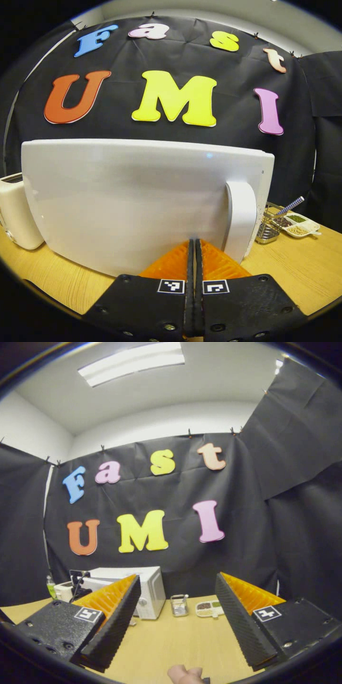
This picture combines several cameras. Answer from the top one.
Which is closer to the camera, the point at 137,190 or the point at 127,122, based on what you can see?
the point at 137,190

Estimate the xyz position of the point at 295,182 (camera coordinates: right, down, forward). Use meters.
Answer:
(0.659, 0.067, 0.612)

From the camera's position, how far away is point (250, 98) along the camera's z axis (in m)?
0.555

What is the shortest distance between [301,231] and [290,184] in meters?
0.444

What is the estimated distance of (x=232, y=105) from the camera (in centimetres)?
55.3

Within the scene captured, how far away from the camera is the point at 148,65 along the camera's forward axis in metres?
0.504

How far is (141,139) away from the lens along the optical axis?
53.2 centimetres

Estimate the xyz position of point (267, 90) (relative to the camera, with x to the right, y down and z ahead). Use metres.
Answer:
(0.466, -0.487, 0.559)

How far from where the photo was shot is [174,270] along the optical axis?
87 millimetres

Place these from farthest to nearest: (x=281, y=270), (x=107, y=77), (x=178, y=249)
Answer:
(x=107, y=77) → (x=281, y=270) → (x=178, y=249)

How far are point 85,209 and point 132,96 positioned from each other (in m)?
0.528

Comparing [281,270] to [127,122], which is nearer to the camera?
[281,270]

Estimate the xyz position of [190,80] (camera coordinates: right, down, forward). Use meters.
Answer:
(0.062, -0.434, 0.532)

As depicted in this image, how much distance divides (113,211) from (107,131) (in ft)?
1.523

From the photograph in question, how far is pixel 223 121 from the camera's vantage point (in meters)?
0.554

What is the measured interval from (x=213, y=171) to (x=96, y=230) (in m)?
0.143

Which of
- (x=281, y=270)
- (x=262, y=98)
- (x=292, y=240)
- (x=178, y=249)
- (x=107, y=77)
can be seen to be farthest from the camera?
(x=262, y=98)

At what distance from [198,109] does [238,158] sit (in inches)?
19.15

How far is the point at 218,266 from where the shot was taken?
85 millimetres

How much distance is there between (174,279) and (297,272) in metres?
0.282

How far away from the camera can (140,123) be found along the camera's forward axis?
525 millimetres

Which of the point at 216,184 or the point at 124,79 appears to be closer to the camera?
the point at 216,184

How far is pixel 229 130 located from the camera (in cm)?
55.7
